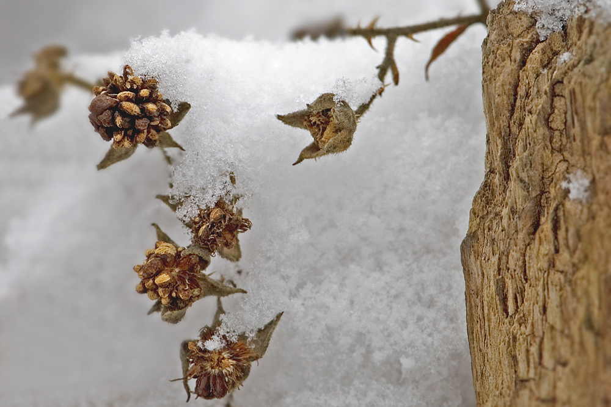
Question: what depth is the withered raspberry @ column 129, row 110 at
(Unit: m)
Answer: Looks like 0.107 meters.

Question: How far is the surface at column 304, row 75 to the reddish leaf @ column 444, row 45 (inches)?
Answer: 1.0 inches or so.

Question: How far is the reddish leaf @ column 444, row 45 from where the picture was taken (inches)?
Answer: The depth is 4.9 inches.

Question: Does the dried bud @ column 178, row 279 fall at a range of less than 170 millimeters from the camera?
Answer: Yes

